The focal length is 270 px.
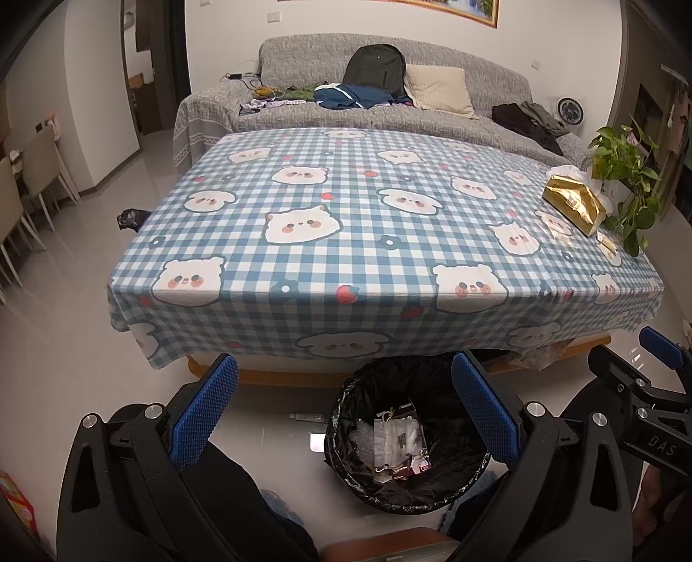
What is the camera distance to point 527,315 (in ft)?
1.065

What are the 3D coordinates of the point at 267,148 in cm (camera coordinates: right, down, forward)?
(-18.1, -32.2, 55.5)

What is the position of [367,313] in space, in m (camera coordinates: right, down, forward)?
(0.027, 0.033, 0.297)

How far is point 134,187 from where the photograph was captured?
163.0 cm

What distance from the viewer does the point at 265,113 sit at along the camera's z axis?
3.240ft

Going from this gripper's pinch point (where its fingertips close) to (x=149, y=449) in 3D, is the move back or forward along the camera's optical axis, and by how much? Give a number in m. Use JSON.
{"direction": "back", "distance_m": 0.083}

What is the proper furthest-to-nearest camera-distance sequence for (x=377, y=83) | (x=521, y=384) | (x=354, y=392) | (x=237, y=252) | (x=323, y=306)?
1. (x=377, y=83)
2. (x=521, y=384)
3. (x=354, y=392)
4. (x=237, y=252)
5. (x=323, y=306)

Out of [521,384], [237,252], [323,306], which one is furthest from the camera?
[521,384]

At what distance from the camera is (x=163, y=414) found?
0.064 meters

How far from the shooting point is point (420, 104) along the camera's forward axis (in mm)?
1205

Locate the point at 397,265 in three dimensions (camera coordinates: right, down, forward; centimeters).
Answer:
(6.3, -2.2, 30.8)

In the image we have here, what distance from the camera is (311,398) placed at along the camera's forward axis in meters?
0.639

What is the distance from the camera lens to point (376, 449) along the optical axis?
0.462 m

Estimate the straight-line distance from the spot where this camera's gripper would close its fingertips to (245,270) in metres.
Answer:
0.205

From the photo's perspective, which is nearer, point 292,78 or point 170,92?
point 292,78

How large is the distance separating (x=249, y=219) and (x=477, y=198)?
0.399 metres

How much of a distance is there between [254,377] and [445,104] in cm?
160.7

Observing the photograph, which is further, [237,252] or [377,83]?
[377,83]

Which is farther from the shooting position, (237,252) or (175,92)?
(175,92)

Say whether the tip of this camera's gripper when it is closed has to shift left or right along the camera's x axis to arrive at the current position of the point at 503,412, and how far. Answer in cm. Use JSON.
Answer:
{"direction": "right", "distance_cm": 5.2}

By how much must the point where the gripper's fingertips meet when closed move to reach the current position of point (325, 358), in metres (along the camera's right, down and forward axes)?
(-0.027, 0.076, 0.254)

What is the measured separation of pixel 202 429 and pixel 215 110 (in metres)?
1.283

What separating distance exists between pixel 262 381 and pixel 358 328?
301 millimetres

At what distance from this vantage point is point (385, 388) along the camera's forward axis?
0.486 m

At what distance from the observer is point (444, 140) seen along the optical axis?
669 mm

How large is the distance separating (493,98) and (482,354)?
178.1 centimetres

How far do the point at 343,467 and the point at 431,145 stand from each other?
74.2 cm
